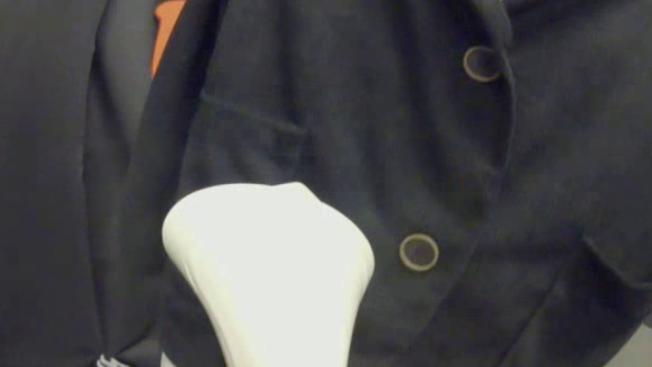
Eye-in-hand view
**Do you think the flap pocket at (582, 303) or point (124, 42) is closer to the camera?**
It looks like the flap pocket at (582, 303) is nearer.

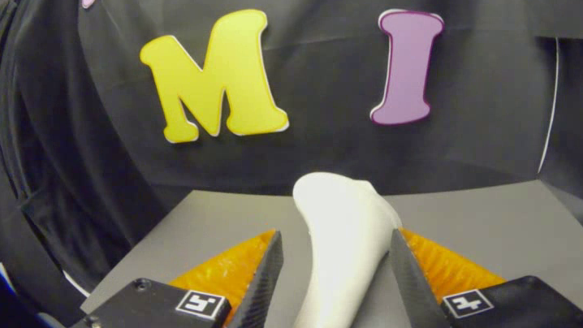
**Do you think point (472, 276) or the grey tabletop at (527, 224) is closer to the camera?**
It looks like point (472, 276) is nearer.

